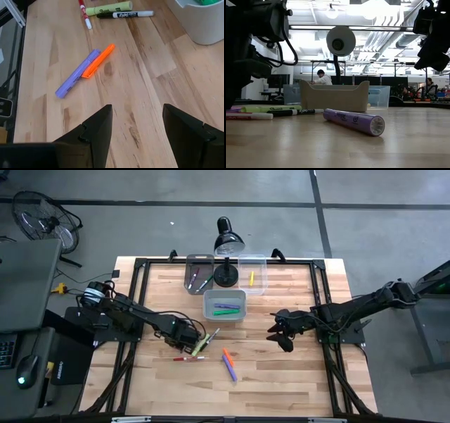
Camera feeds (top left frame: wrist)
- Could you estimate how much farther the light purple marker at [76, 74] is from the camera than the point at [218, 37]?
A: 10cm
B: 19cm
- A
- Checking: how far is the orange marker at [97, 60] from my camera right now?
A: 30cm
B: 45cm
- A
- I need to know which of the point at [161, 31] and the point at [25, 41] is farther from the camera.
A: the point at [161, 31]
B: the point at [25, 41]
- B
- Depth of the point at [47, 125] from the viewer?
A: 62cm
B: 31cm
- B
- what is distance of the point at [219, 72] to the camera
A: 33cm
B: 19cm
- B
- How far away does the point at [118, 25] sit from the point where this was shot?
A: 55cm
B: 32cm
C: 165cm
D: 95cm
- B
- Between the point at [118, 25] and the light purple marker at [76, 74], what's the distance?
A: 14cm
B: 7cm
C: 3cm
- A
